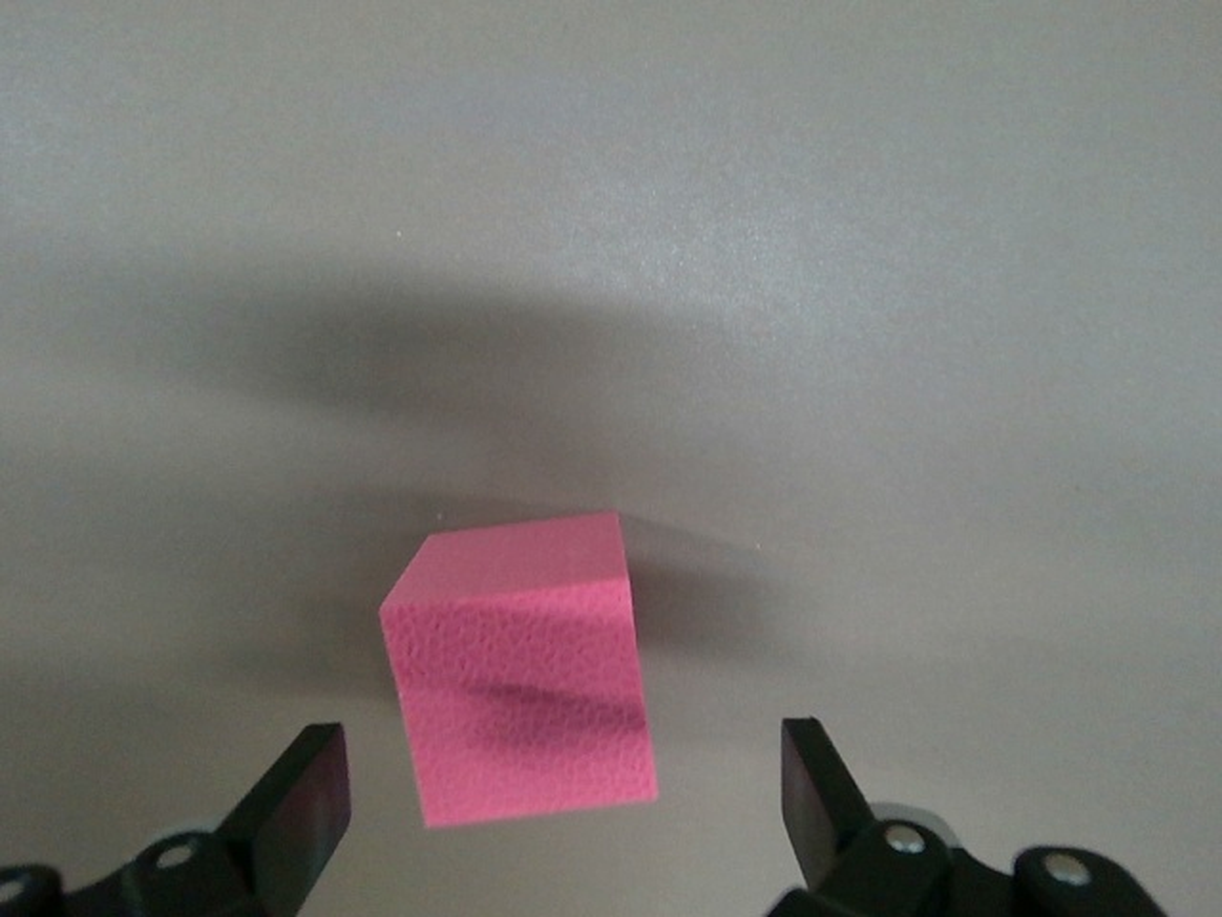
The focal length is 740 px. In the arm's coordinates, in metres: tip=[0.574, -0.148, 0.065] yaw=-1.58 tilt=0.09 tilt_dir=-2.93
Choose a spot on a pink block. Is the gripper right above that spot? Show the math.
Pink block: at (506, 619)
Going straight down, the gripper lands at: (569, 697)
Gap right in the picture: about -0.014 m
Gap up in the picture: about 0.021 m
Picture right, in the arm's axes = (cos(yaw), sin(yaw)) = (cos(-1.58), sin(-1.58)) = (-0.009, -1.000)
Picture up, in the arm's axes = (-sin(yaw), cos(yaw)) = (1.000, -0.009)
Move = gap right * picture right + gap up * picture up = -0.014 * (-0.009, -1.000) + 0.021 * (1.000, -0.009) = (0.021, 0.014) m
Target = tip + move = (0.574, -0.148) + (0.021, 0.014) = (0.595, -0.134) m
Distance to move = sqrt(0.021^2 + 0.014^2) = 0.025 m
Lined up (within 0.02 m)? 0.025 >= 0.02, so no
